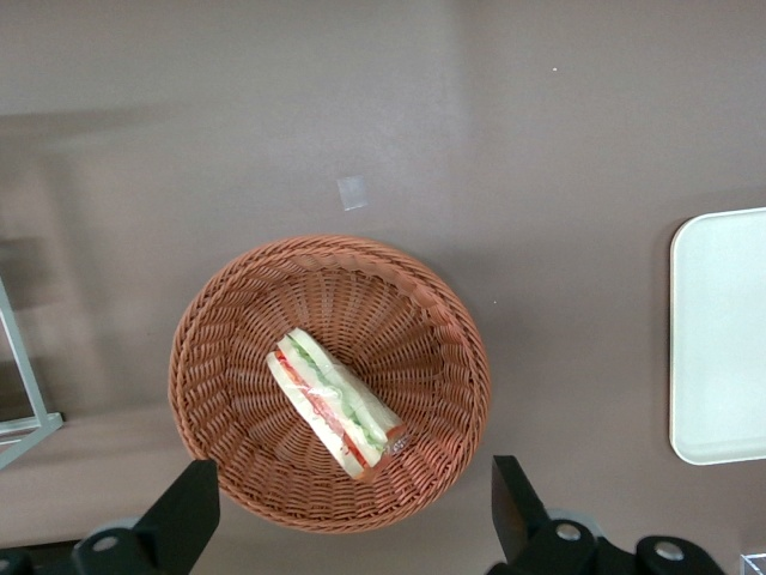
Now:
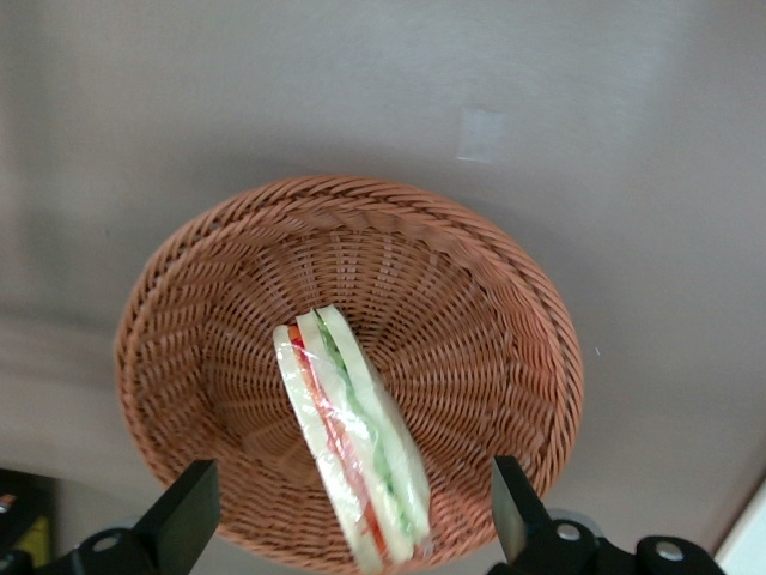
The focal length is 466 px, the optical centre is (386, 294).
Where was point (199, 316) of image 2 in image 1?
[218, 367]
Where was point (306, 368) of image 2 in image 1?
[290, 370]
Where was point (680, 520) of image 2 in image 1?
[627, 413]
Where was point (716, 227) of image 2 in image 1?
[528, 191]
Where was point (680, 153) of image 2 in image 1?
[480, 157]
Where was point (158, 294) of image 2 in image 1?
[185, 354]
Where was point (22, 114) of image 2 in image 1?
[84, 278]
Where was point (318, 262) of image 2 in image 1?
[283, 305]
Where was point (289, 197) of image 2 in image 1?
[242, 265]
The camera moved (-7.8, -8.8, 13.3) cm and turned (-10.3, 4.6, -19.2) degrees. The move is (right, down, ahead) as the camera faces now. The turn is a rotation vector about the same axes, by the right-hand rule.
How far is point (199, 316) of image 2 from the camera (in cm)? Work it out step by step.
Same point in image 1: (218, 367)
Lens distortion: small
Without the rotation = (218, 367) rotated by (10.3, -4.6, 19.2) degrees = (174, 218)
Disparity in y = 218 - 316 = -98 px
Pixels from centre = 218 - 294 = -76 px
Depth = (focal length · move down - pixels from centre · move ahead) / disparity = (466 · (-8.8) - (-76) · 13.3) / (-98) = (-4100.8 - (-1010.8)) / (-98) = -3090 / (-98) = 31.5 cm
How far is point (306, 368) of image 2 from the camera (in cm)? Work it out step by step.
Same point in image 1: (290, 370)
Lens distortion: small
Without the rotation = (290, 370) rotated by (10.3, -4.6, 19.2) degrees = (246, 245)
Disparity in y = 245 - 368 = -123 px
Pixels from centre = 245 - 294 = -49 px
Depth = (focal length · move down - pixels from centre · move ahead) / disparity = (466 · (-8.8) - (-49) · 13.3) / (-123) = (-4100.8 - (-651.7)) / (-123) = -3449.1 / (-123) = 28.0 cm
